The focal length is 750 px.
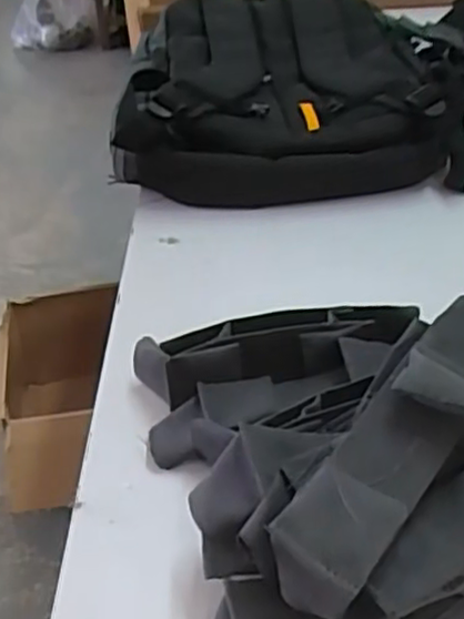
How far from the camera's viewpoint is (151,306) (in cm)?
68.4

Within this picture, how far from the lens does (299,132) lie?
29.53 inches

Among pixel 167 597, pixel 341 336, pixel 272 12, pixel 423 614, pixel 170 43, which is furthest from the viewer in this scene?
pixel 272 12

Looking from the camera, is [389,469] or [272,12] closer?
[389,469]

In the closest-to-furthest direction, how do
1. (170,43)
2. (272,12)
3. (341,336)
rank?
(341,336) < (170,43) < (272,12)

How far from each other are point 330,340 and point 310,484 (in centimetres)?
17.4

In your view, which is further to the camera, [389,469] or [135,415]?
[135,415]

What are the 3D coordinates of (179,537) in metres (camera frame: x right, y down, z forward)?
(-0.030, 0.131, 0.425)

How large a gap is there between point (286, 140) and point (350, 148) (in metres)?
0.06

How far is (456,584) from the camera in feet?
1.09

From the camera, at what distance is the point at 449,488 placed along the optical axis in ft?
1.23

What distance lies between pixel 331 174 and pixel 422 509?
1.495ft

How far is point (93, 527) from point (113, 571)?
3.5 cm

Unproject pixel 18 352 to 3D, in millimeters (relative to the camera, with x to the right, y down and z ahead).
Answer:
(-500, 101, 1765)

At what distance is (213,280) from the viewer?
703mm

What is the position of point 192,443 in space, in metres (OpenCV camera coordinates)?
(-0.024, 0.083, 0.463)

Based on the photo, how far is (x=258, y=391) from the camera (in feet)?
1.67

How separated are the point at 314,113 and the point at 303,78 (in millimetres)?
122

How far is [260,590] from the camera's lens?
13.77 inches

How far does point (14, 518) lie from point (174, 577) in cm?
113.3

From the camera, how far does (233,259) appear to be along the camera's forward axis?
705mm

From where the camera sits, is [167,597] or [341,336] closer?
[167,597]

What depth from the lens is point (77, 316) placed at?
65.91 inches
